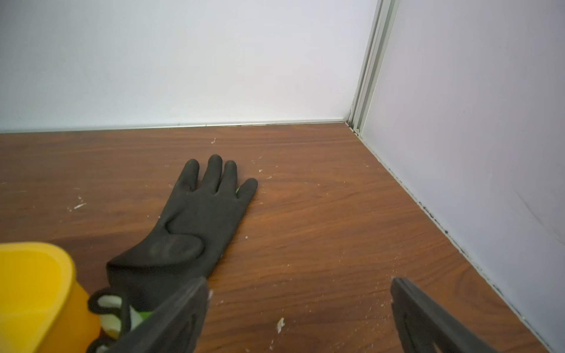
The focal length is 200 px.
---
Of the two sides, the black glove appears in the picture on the left.
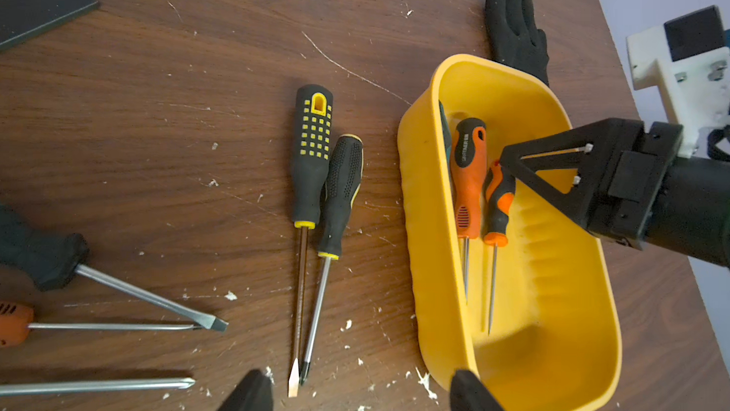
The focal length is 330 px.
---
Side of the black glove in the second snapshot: right.
